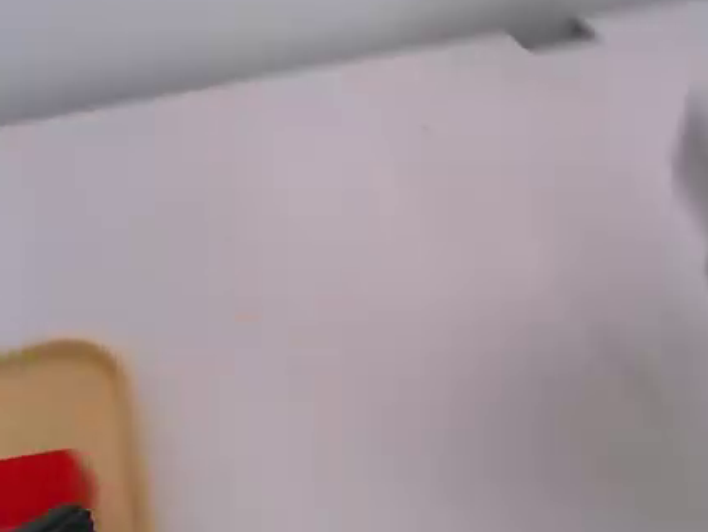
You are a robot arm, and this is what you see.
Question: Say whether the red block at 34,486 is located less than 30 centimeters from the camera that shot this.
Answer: Yep.

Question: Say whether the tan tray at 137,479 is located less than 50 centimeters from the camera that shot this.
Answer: Yep.

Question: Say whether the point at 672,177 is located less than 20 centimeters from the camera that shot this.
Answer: Nope.

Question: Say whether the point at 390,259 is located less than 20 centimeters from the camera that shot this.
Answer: Nope.

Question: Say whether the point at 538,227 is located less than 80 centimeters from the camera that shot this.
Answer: Yep.

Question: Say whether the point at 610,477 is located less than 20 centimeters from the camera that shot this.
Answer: Nope.

